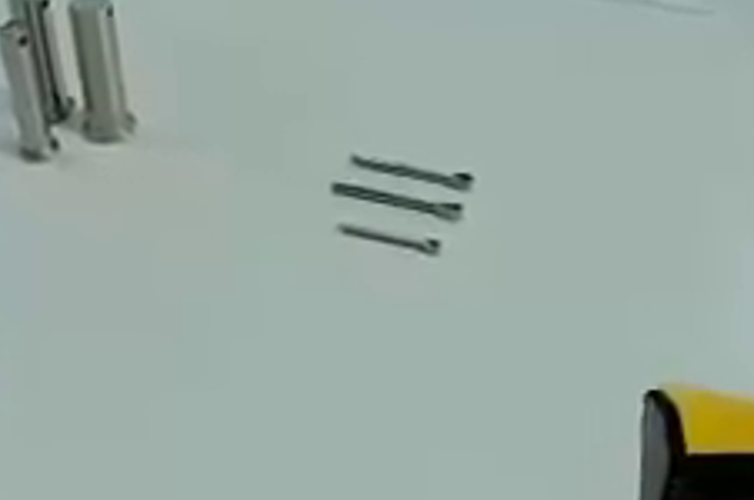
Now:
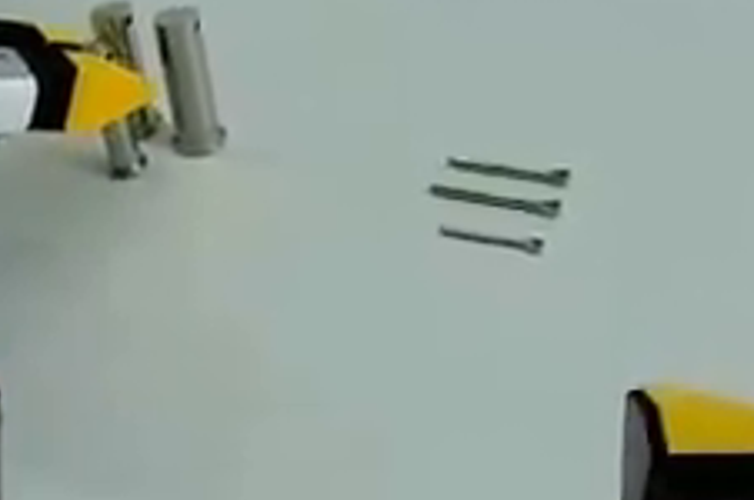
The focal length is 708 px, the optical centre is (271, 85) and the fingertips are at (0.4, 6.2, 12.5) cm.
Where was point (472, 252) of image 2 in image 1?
[371, 252]
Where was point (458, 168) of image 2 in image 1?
[362, 166]
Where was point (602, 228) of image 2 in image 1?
[503, 233]
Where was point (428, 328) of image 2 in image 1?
[323, 325]
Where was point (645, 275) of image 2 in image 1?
[546, 282]
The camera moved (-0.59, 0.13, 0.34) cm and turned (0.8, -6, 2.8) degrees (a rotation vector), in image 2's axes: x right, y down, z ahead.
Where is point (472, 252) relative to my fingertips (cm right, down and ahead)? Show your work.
Match in image 1: (371, 252)
Lens distortion: too large to triangulate
Depth by eye: about 23.9 cm
Right of the camera: about 7.1 cm
Down from the camera: about 5.9 cm
From the fingertips = (right, down, depth) - fingertips = (7.1, 5.9, 23.9) - (0.4, 6.2, 12.5) = (6.7, -0.3, 11.4) cm
Is that point where the fingertips would close? no
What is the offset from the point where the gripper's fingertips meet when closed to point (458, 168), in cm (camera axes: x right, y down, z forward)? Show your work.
Match in image 1: (362, 166)
Lens distortion: too large to triangulate
Depth by eye: about 28.5 cm
Right of the camera: about 7.7 cm
Down from the camera: about 3.4 cm
From the fingertips = (right, down, depth) - fingertips = (7.7, 3.4, 28.5) - (0.4, 6.2, 12.5) = (7.3, -2.8, 16.0) cm
Is that point where the fingertips would close? no
